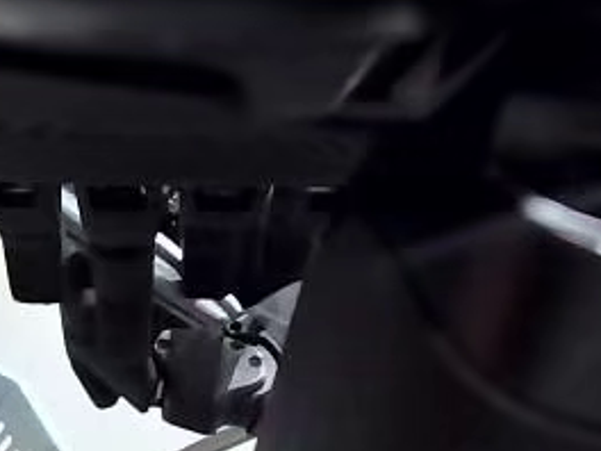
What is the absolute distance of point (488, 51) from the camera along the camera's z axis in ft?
0.184

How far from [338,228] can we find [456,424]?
0.022 meters

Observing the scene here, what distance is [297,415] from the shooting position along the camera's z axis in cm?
6.5

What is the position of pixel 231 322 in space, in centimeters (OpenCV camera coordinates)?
(-2.0, 2.8, 19.3)

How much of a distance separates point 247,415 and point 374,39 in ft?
0.500

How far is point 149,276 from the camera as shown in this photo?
17.2 cm

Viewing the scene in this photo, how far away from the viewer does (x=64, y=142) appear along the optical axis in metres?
0.065

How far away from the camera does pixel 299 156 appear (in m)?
0.066

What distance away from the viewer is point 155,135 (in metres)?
0.062

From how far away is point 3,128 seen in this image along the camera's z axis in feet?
0.203

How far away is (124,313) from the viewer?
6.75 inches

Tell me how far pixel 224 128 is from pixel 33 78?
1.6 centimetres

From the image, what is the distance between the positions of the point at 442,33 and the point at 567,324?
2.3 centimetres

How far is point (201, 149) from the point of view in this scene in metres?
0.064

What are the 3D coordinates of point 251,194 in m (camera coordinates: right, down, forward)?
(-0.014, -0.008, 0.195)

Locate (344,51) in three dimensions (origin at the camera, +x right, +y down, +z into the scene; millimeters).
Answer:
(3, -13, 55)
